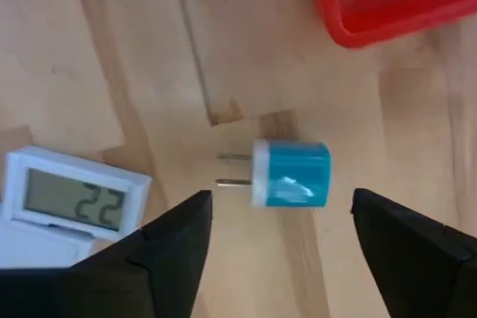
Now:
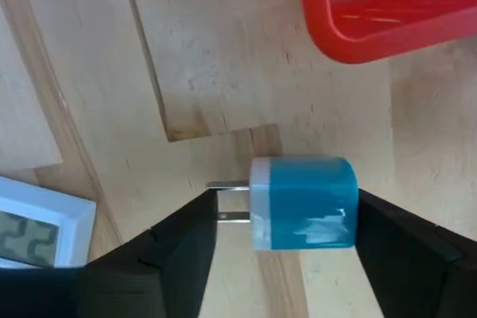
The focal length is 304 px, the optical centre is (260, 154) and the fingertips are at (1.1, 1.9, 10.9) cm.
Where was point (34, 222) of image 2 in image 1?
[106, 190]
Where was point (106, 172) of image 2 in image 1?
[160, 153]
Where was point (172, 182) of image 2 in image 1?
[211, 159]
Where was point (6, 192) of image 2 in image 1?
[83, 168]
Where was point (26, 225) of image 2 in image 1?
[99, 193]
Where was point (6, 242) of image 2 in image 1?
[82, 209]
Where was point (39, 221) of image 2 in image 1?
[111, 189]
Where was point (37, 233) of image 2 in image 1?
[108, 199]
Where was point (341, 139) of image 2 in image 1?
[343, 120]
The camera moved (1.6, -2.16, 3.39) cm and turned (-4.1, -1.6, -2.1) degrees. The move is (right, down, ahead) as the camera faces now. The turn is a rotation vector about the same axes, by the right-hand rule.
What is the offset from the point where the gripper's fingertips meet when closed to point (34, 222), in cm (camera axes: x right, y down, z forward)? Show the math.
In image 1: (106, 190)
Lens distortion: small
Without the rotation = (106, 190) rotated by (4.1, 1.6, 2.1) degrees = (116, 162)
Disparity in x = 116 - 34 = 82 px
Pixels from centre = 116 - 260 = -144 px
Depth = (focal length * move right - pixels from centre * move ahead) / disparity = (304 * 1.6 - (-144) * 3.39) / 82 = (486.4 - (-488.16)) / 82 = 974.56 / 82 = 11.9 cm
Right of the camera ≈ -9.0 cm
Down from the camera ≈ 2.7 cm
Offset = (right, down, depth) - fingertips = (-9.0, 2.7, 11.9) - (1.1, 1.9, 10.9) = (-10.1, 0.8, 1.0) cm
If I closed now, would that point be between the fingertips? no
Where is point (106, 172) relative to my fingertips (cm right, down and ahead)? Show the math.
In image 1: (160, 153)
Lens distortion: small
Without the rotation = (160, 153) rotated by (4.1, 1.6, 2.1) degrees = (170, 128)
Disparity in x = 170 - 106 = 64 px
Pixels from centre = 170 - 260 = -90 px
Depth = (focal length * move right - pixels from centre * move ahead) / disparity = (304 * 1.6 - (-90) * 3.39) / 64 = (486.4 - (-305.1)) / 64 = 791.5 / 64 = 12.4 cm
Right of the camera = (x - centre x) * depth / focal length = (106 - 260) * 12.4 / 304 = -6.3 cm
Down from the camera = (y - centre y) * depth / focal length = (172 - 154) * 12.4 / 304 = 0.7 cm
Offset = (right, down, depth) - fingertips = (-6.3, 0.7, 12.4) - (1.1, 1.9, 10.9) = (-7.4, -1.2, 1.5) cm
If I closed now, would that point be between the fingertips? no
